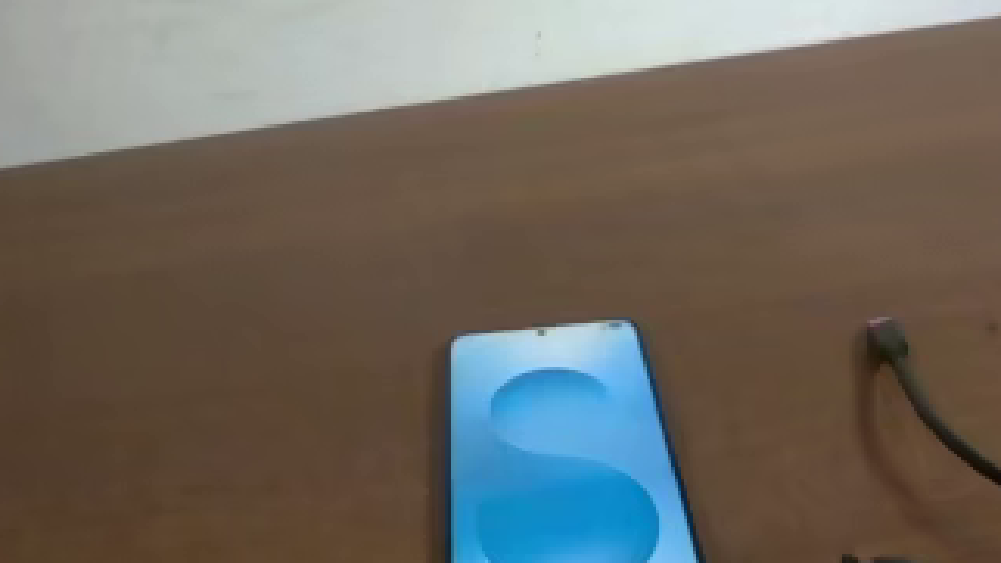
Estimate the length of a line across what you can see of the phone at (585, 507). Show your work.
Actual size ~ 7.5 cm
Endpoints: (448, 514), (684, 503)
Apparent size = sqrt((684 - 448)**2 + (514 - 503)**2) = 236 px
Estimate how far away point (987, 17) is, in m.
0.622
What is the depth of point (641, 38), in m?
0.611
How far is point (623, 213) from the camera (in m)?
0.479
